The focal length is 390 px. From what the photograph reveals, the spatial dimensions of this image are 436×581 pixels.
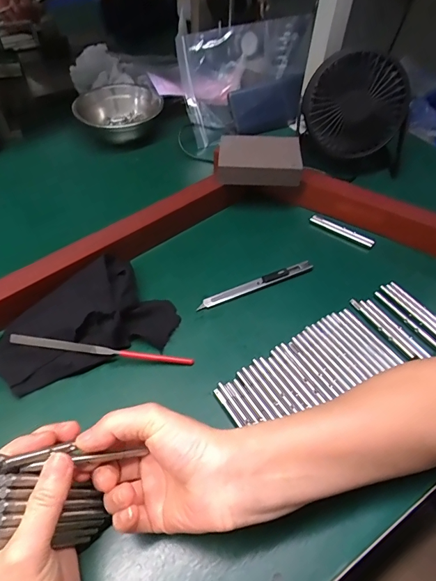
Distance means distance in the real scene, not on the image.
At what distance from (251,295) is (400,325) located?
0.149m

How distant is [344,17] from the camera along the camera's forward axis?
48.8cm

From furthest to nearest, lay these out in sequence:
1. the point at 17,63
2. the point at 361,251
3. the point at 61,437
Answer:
the point at 17,63 > the point at 361,251 > the point at 61,437

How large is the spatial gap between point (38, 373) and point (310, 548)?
0.831 ft

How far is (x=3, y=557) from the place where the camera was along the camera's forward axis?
202 millimetres

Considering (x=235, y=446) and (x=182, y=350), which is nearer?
(x=235, y=446)

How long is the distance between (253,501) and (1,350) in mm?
247

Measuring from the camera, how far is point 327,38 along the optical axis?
50.8 centimetres

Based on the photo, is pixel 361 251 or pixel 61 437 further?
pixel 361 251

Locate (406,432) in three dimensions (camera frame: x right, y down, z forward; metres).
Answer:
(0.118, 0.089, 0.244)

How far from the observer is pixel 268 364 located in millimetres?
350

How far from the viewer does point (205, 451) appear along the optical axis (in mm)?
226

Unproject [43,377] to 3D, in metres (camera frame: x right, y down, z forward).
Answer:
(-0.153, 0.076, 0.341)

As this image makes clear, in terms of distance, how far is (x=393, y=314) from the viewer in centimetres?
38.8

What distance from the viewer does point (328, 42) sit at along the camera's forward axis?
0.511 metres

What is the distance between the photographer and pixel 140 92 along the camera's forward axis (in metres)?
0.591

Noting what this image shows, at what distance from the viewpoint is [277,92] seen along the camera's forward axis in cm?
60.7

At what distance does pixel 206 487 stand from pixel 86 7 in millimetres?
1062

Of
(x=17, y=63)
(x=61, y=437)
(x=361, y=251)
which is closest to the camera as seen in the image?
(x=61, y=437)

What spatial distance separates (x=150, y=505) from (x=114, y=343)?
0.471ft

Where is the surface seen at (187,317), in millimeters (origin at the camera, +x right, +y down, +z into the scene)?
(-30, 27, 387)

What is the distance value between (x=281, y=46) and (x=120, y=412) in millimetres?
603

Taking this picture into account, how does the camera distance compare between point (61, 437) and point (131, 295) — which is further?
point (131, 295)
